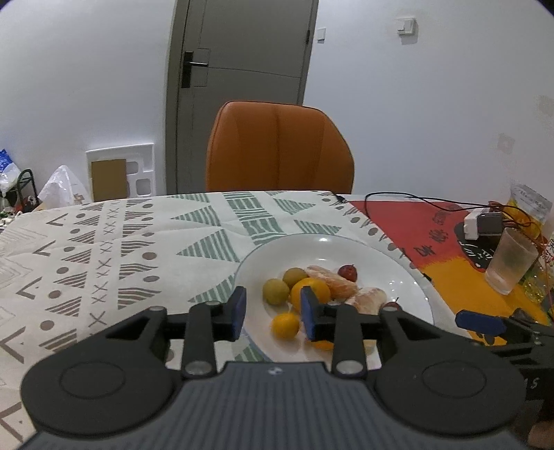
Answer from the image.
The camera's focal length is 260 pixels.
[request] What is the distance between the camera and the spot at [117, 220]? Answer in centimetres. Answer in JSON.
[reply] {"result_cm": 34.9}
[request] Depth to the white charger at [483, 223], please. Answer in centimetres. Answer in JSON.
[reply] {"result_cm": 44.2}
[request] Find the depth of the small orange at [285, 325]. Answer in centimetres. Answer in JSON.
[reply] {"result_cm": 21.8}
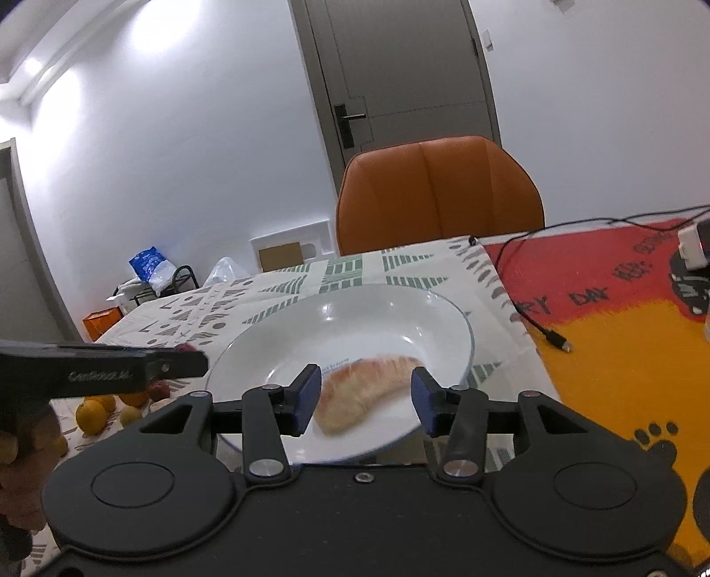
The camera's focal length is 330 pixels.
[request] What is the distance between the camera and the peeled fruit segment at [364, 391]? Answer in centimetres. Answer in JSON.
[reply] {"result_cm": 22.4}
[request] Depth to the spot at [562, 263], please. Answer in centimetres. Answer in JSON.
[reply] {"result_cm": 36.8}
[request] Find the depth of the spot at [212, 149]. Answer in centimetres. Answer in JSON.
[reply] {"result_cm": 156.6}
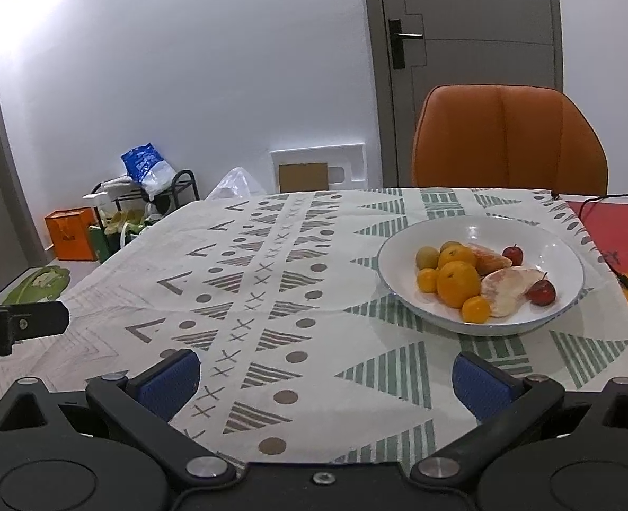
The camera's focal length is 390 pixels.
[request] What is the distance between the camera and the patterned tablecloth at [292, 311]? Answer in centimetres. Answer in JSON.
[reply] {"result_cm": 39.0}
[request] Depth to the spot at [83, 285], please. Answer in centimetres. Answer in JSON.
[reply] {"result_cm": 49.2}
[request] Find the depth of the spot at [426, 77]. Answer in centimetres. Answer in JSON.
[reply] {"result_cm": 159.2}
